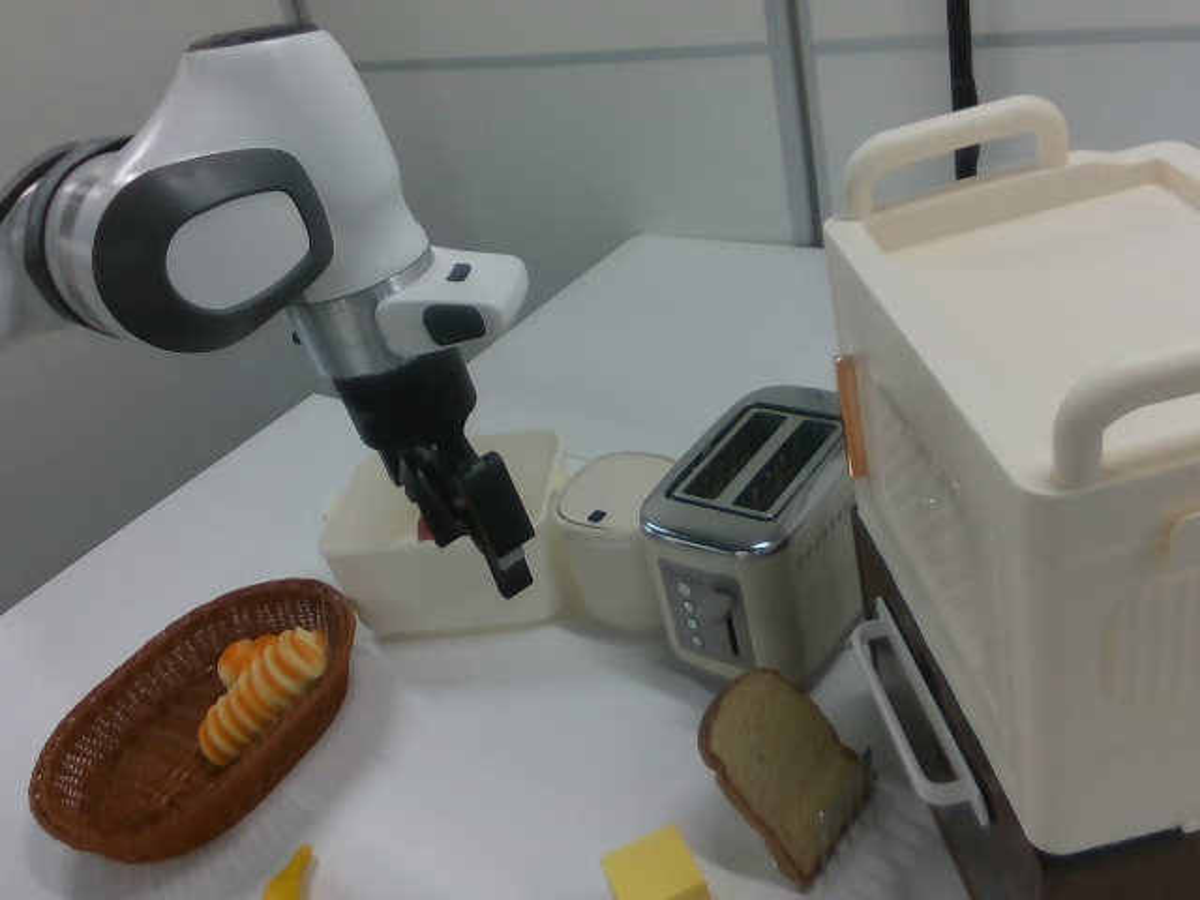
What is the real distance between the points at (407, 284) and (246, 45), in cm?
14.0
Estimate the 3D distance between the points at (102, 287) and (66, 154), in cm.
14.5
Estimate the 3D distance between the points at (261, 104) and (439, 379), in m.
0.176
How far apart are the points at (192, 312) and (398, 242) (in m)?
0.121
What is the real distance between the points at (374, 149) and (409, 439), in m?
0.162
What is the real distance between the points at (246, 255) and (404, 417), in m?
0.141
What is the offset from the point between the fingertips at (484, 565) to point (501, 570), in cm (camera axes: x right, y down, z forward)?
1.6, -0.2, -5.4
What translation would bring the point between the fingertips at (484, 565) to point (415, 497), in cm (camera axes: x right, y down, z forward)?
-4.6, -4.4, 0.5
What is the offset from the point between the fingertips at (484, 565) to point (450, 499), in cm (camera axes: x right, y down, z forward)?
-1.3, -4.6, -6.6
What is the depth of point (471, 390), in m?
0.671
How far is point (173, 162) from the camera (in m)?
0.525
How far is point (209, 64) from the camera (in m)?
0.541
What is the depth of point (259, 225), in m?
0.534
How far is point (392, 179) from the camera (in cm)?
59.8
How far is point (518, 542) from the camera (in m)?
0.660
